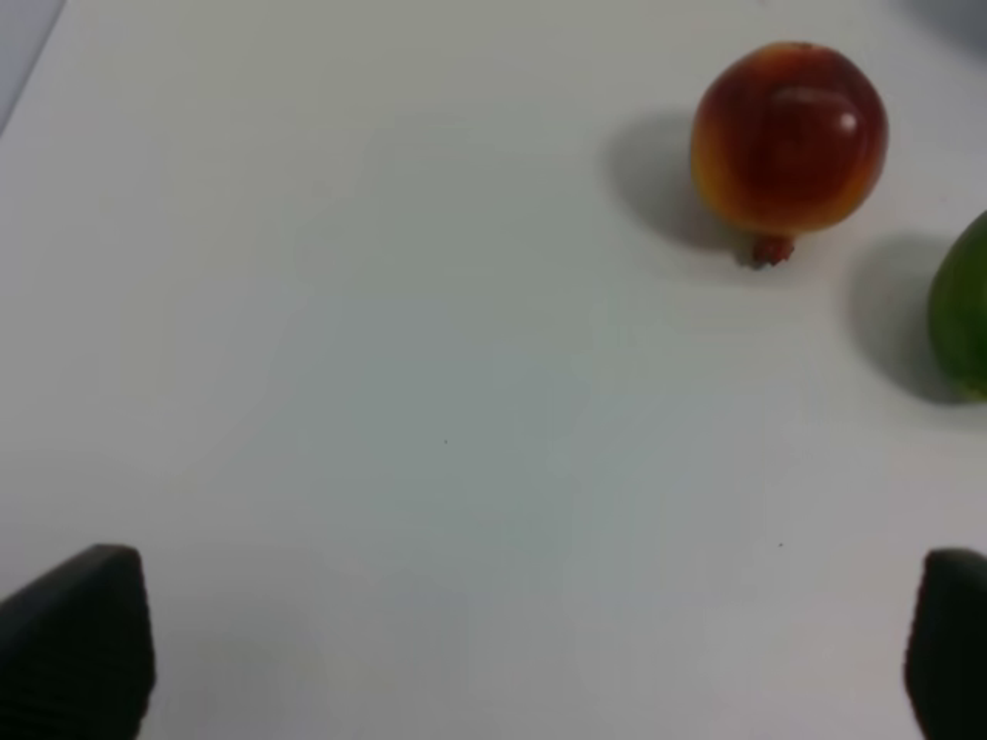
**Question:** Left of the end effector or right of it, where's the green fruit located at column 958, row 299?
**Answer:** right

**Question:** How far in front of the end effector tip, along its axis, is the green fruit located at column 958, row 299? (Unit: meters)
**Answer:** 0.240

